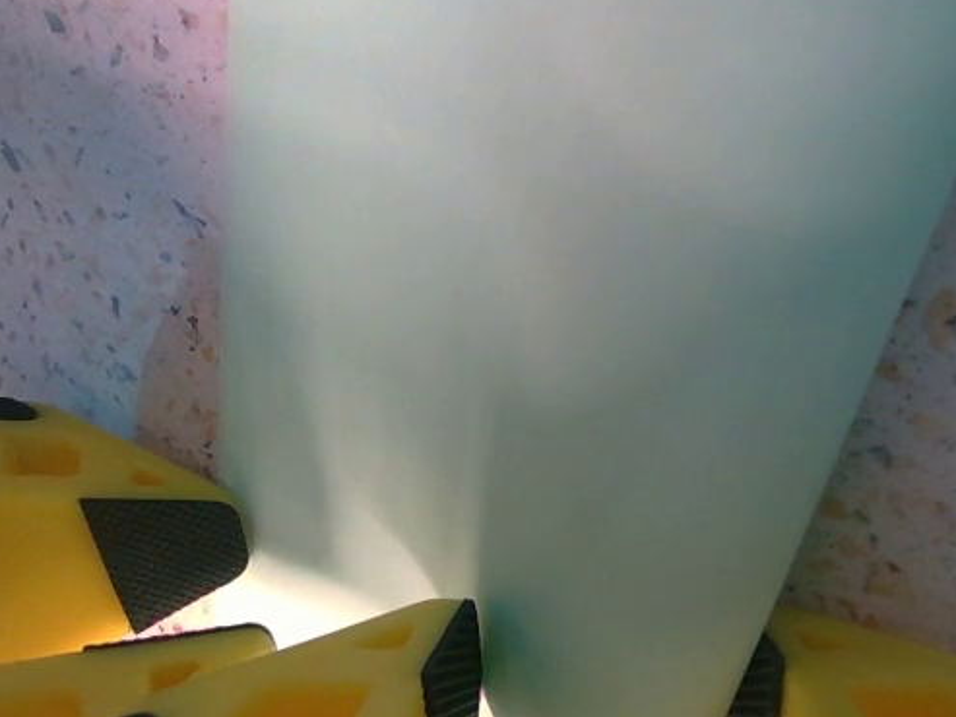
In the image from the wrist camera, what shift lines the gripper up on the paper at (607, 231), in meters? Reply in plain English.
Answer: Shift 0.00 metres right and 0.05 metres up.
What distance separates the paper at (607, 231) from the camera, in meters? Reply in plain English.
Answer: 0.08 metres or so.
